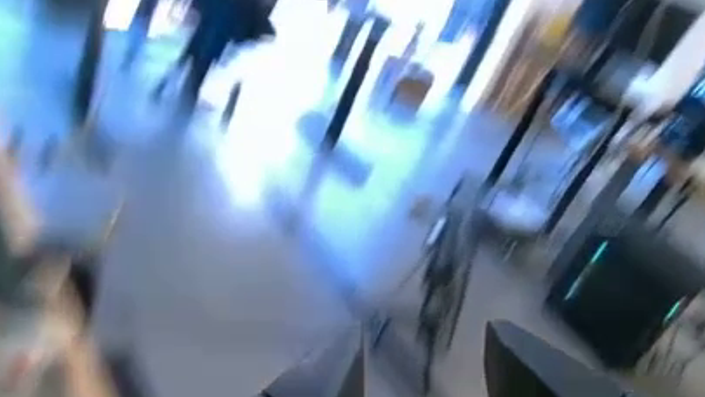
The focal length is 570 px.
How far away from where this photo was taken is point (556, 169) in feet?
12.920

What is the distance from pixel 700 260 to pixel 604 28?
1155mm

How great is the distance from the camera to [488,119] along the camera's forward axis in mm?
4881

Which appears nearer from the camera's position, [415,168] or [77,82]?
[77,82]

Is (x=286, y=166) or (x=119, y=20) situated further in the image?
(x=119, y=20)

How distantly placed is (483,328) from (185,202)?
4.309 feet

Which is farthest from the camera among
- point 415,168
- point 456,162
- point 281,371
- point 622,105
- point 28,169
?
point 456,162

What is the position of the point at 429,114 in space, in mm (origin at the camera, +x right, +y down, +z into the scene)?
(630, -679, 4615)

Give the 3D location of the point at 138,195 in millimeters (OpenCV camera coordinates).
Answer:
(-803, -6, 2161)

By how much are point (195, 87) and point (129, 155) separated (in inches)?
37.61

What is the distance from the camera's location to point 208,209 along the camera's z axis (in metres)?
2.266

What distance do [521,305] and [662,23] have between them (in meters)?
1.438

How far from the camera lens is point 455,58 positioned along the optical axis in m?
4.667

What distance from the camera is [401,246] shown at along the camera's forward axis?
261.9cm

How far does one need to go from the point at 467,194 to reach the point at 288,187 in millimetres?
1046

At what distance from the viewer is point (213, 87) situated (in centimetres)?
332.8

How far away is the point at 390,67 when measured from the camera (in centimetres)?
436.5

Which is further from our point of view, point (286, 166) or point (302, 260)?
point (286, 166)

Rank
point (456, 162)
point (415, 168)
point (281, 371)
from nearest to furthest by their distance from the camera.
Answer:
point (281, 371) < point (415, 168) < point (456, 162)

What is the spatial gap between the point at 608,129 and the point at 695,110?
0.469 metres

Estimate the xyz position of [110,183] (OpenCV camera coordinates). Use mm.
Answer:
(-904, -52, 2159)

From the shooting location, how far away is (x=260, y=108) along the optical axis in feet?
11.137

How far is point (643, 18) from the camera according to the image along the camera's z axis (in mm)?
2545
